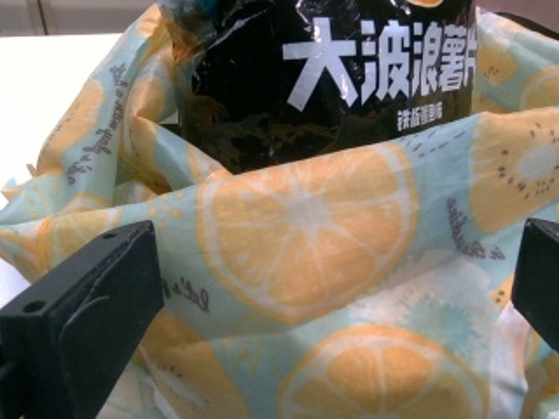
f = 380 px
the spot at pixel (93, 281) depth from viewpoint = 6.5 cm.
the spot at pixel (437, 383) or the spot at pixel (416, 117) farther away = The spot at pixel (416, 117).
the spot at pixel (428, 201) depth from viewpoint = 10.2 cm.
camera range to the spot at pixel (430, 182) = 9.6 cm.
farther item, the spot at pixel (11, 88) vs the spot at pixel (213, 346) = The spot at pixel (11, 88).
